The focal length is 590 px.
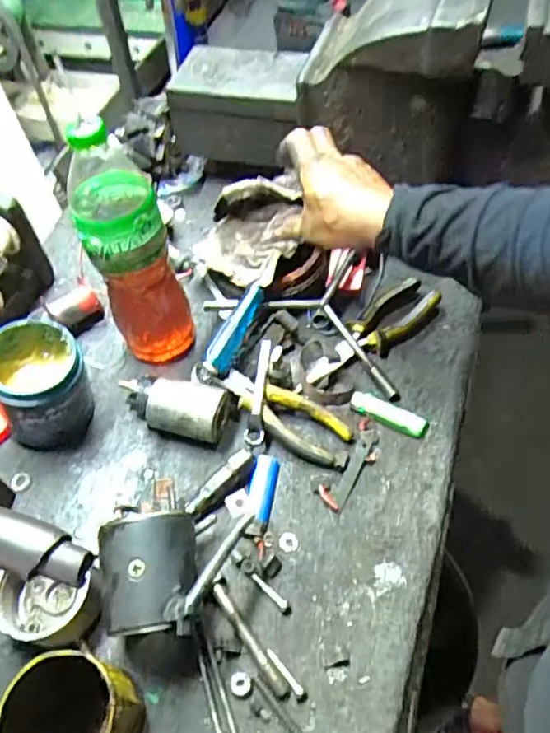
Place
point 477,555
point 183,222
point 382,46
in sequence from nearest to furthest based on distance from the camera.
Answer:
point 382,46
point 183,222
point 477,555

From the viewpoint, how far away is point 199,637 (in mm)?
494

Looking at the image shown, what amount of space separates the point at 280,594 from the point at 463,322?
0.36m

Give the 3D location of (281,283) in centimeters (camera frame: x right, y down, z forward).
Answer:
(0.8, -9.0, 64.0)

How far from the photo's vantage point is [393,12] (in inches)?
23.34

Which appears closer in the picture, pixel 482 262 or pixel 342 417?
pixel 482 262

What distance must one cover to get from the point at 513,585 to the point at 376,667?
0.96m

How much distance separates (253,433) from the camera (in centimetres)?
58.0

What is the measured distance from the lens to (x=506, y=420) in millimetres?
1300

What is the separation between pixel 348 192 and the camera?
0.55 meters

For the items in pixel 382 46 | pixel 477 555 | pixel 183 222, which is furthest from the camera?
pixel 477 555

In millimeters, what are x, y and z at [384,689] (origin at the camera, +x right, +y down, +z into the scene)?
(88, 259, 470)

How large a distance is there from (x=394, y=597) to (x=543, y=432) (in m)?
0.94

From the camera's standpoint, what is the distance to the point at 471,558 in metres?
1.31

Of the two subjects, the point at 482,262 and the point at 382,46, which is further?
the point at 382,46

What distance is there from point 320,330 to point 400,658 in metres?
0.34

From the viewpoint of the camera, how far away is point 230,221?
0.66m

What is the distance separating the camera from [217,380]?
0.59 metres

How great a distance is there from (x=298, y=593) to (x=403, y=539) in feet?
0.35

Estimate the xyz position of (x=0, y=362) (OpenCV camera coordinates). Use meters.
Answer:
(-0.267, -0.004, 0.570)

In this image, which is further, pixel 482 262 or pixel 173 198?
pixel 173 198

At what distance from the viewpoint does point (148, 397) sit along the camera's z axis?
578 mm

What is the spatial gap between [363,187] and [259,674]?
1.415ft
